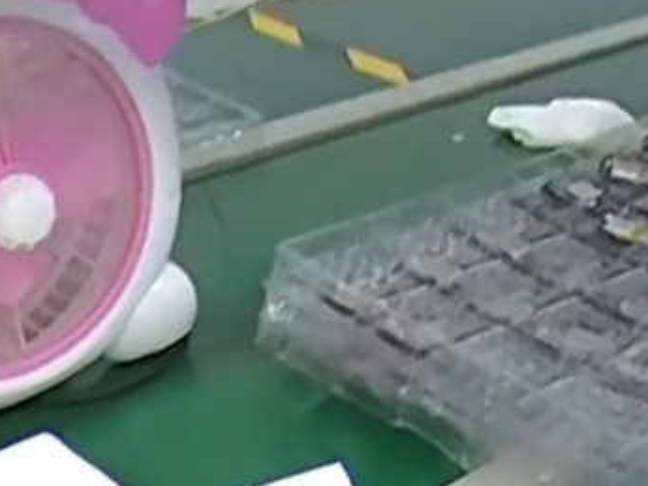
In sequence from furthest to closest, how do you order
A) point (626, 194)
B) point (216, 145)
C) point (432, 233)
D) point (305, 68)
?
point (305, 68), point (216, 145), point (626, 194), point (432, 233)

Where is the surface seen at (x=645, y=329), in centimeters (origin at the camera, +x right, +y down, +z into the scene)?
(19.0, 5.1, 70.1)

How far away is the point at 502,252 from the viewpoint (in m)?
0.804

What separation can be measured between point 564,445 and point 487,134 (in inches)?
23.79

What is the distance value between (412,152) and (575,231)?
0.389m

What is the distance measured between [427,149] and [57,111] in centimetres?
57.7

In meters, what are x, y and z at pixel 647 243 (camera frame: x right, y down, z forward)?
(0.221, 0.000, 0.816)

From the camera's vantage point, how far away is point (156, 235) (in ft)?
2.338

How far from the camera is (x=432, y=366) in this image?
0.638 meters

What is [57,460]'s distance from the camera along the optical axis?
0.597 metres

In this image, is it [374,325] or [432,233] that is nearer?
[374,325]

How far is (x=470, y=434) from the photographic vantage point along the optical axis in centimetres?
63.5

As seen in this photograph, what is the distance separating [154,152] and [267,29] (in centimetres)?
76.0

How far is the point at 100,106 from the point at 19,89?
0.045 meters

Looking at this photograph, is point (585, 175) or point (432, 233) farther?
point (585, 175)

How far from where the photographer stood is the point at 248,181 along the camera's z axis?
3.907 feet

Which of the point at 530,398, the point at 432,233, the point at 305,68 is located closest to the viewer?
the point at 530,398

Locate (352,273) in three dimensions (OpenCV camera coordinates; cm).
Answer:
(1.8, 1.9, 73.8)

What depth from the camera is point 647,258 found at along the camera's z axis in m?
0.805

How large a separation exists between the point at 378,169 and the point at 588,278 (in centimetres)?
49.4

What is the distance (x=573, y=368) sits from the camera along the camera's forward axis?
2.128 ft

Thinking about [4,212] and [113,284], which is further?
[113,284]

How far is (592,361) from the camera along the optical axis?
661 millimetres
